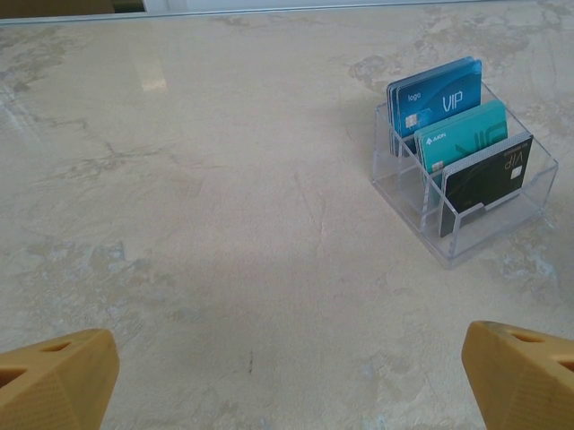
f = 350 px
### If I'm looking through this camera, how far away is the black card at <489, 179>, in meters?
0.256 m

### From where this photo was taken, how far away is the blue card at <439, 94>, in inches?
10.6 in

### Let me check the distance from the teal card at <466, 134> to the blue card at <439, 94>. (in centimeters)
3.8 cm

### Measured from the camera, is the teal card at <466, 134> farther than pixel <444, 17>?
Nope

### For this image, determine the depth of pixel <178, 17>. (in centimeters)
46.3 cm

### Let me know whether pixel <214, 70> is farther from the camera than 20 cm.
Yep

